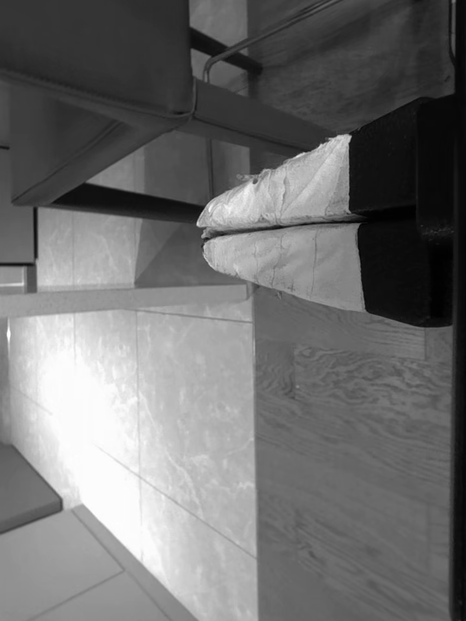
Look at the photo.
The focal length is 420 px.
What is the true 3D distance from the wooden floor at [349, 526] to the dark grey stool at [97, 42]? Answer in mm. 995 mm
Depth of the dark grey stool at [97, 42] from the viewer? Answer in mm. 306 mm
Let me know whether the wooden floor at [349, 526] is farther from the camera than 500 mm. yes
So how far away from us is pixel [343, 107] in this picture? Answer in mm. 863 mm
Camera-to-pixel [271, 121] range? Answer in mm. 445 mm
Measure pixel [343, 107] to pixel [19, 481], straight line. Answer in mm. 2577 mm
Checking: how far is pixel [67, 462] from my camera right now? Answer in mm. 2204 mm
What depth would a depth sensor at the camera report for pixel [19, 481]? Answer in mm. 2471 mm
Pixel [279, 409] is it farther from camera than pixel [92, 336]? no
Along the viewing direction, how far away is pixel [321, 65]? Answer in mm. 895 mm
